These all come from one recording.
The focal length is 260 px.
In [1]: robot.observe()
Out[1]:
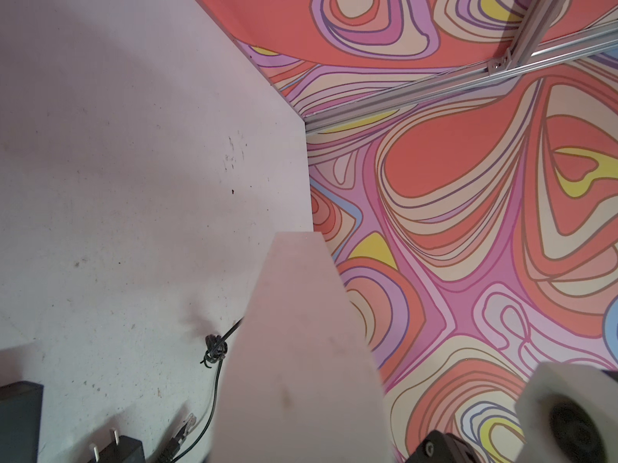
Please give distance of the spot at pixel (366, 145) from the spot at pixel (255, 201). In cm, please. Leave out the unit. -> 38.4
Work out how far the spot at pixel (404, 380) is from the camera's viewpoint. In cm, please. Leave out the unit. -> 59.7
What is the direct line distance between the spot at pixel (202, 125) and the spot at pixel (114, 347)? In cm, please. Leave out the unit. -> 23.5
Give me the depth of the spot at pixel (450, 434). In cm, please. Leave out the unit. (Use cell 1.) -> 15.1
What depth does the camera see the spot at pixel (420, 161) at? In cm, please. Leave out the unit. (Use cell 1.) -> 61.2
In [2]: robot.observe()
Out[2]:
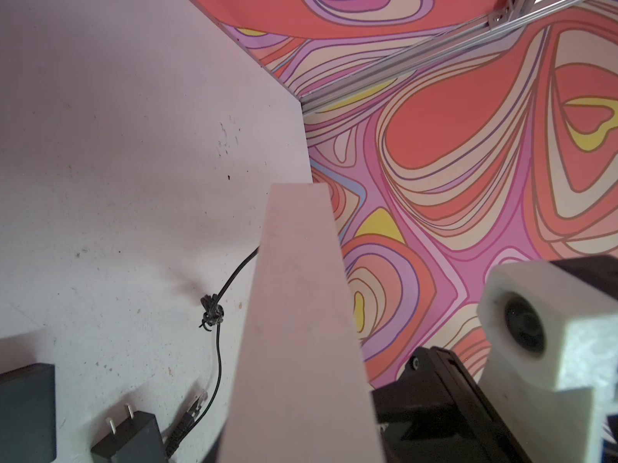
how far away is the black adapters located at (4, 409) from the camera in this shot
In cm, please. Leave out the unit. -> 12.7
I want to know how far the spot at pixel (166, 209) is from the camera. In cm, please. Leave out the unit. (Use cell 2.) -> 25.7
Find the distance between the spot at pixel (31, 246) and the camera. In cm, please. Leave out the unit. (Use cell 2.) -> 16.2
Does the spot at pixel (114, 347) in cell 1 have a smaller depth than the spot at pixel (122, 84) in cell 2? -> Yes.
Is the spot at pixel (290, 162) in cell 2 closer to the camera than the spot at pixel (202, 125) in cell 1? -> No.
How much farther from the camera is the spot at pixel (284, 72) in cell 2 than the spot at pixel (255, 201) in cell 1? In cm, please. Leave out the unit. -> 17.3
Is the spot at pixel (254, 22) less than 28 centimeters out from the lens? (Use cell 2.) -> No.
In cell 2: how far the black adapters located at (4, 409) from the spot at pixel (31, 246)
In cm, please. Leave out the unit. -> 8.8
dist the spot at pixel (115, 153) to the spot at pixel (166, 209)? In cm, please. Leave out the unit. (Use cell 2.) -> 6.3
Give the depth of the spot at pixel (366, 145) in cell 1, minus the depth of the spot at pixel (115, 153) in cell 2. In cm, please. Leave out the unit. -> 44.3
